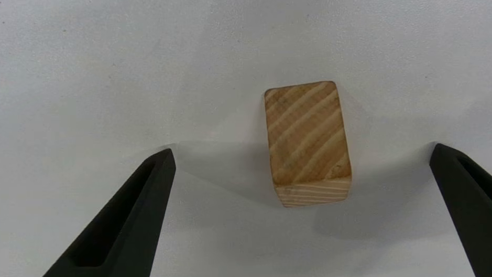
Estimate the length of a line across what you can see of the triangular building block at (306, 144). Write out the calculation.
Physical size: about 2.5 cm
Edges: (269, 150), (346, 138)
Apparent size = sqrt((346 - 269)^2 + (150 - 138)^2) = 78 px
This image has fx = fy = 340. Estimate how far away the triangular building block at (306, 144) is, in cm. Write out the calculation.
Depth = focal length * physical size / apparent size = 340 * 2.5 / 78 = 10.9 cm
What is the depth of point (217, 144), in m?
0.13
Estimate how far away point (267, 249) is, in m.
0.15
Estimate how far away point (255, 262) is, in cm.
15.3
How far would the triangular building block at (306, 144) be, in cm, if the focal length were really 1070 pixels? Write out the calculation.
Depth = focal length * physical size / apparent size = 1070 * 2.5 / 78 = 34.3 cm
